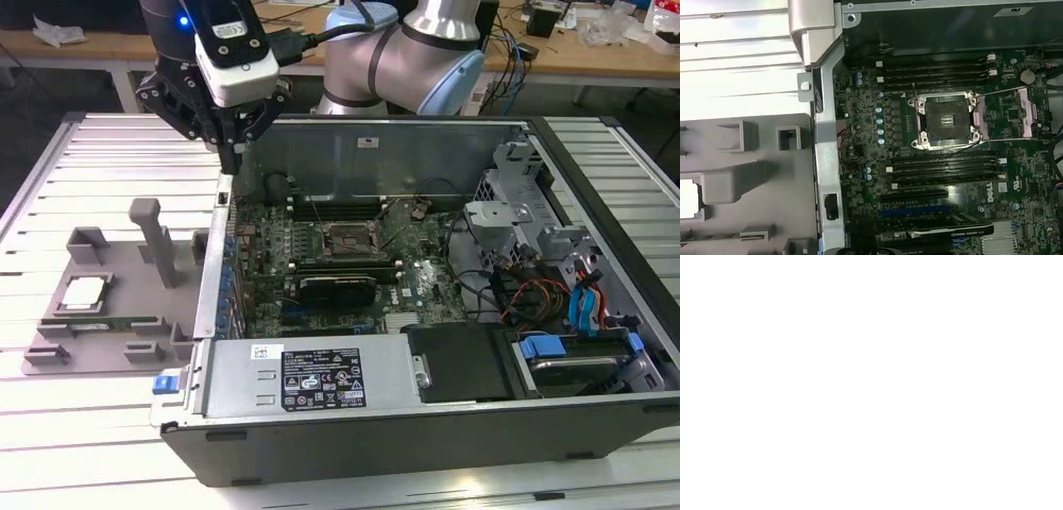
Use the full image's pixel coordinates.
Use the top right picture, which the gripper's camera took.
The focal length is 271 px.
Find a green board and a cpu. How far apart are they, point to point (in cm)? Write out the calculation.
Green board: pixel (865, 135), depth ≈ 35.8 cm
Cpu: pixel (682, 198), depth ≈ 34.6 cm
Difference in the image plane ≈ 25.2 cm
Depth difference = 35.8 − 34.6 = 1.2 cm
Distance = √(difference in the image plane² + depth difference²) = √(25.2² + 1.2²) = 25.2 cm
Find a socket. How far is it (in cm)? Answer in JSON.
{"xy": [947, 120], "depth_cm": 35.8}
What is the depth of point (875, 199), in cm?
35.5
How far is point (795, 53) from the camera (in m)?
0.38
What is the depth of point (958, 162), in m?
0.36
